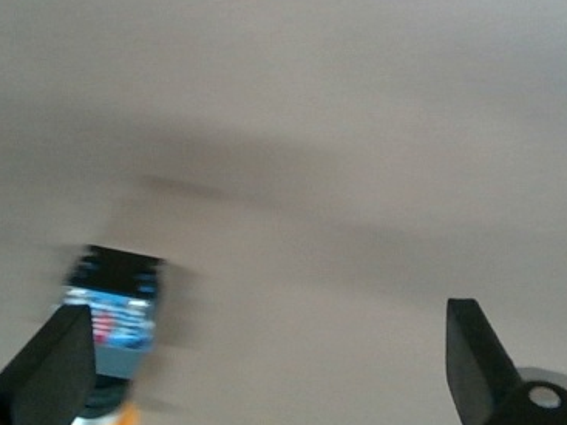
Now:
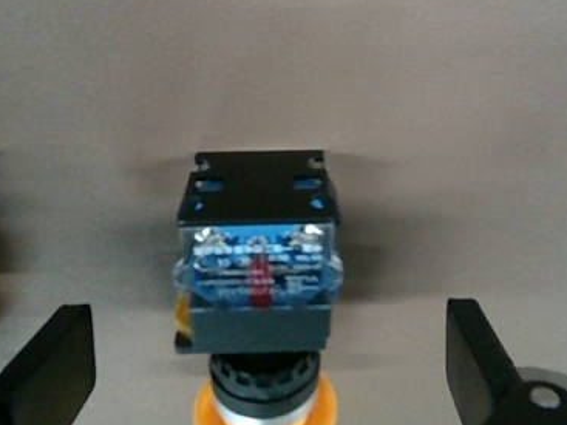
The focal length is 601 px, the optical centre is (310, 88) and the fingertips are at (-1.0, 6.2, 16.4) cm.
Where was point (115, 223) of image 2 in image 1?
[26, 275]
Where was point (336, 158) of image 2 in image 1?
[169, 265]
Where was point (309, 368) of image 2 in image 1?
[124, 391]
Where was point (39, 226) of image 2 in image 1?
out of view
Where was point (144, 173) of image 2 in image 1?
[54, 249]
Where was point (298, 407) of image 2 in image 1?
[107, 415]
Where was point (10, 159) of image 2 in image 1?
out of view
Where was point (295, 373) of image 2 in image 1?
[114, 392]
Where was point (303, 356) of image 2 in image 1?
[122, 381]
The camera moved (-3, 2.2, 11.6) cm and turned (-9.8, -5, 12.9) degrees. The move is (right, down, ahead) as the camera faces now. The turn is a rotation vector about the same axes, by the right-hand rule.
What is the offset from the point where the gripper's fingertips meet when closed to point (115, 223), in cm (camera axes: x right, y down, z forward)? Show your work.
Match in image 1: (26, 275)
Lens distortion: small, but the parallax is too slight for a reliable depth
Estimated depth ≈ 15.6 cm
Right of the camera = (x - centre x) × depth / focal length = (115 - 310) × 15.6 / 601 = -5.1 cm
Down from the camera = (y - centre y) × depth / focal length = (223 - 88) × 15.6 / 601 = 3.5 cm
From the fingertips = (right, down, depth) - fingertips = (-5.1, 3.5, 15.6) - (-1.0, 6.2, 16.4) = (-4.1, -2.7, -0.8) cm
Between the fingers? no
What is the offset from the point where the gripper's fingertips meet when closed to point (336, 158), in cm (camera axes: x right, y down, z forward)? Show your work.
Match in image 1: (169, 265)
Lens distortion: small
Corrected for the turn = (169, 265) rotated by (9.8, 5, -12.9) degrees = (257, 176)
Disparity in x = 257 - 336 = -79 px
Pixels from centre = 257 - 310 = -53 px
Depth = (focal length × move right - pixels from centre × move ahead) / disparity = (601 × (-3) - (-53) × 11.6) / (-79) = (-1803 - (-614.8)) / (-79) = -1188.2 / (-79) = 15.0 cm
Right of the camera = (x - centre x) × depth / focal length = (336 - 310) × 15.0 / 601 = 0.6 cm
Down from the camera = (y - centre y) × depth / focal length = (158 - 88) × 15.0 / 601 = 1.7 cm
From the fingertips = (right, down, depth) - fingertips = (0.6, 1.7, 15.0) - (-1.0, 6.2, 16.4) = (1.6, -4.5, -1.4) cm
Between the fingers? no
